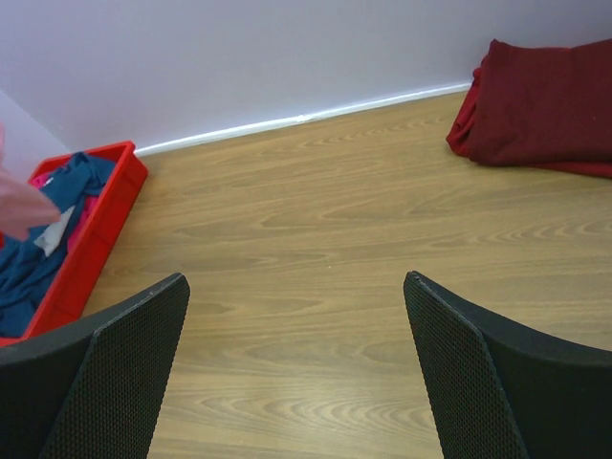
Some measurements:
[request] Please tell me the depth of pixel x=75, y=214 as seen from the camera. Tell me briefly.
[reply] 70.5 cm from the camera.
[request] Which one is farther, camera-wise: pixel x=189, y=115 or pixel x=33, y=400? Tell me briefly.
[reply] Pixel x=189, y=115 is the farther one.
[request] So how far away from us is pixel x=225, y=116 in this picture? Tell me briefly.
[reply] Its depth is about 79.1 cm.
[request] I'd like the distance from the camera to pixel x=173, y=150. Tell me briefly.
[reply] Maybe 84.9 cm.
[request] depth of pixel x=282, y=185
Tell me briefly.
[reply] It's about 66.2 cm away.
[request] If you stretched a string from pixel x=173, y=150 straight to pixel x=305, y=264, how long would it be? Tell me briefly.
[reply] Just about 48.4 cm.
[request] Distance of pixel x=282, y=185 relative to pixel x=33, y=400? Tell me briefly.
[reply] It's about 60.5 cm.
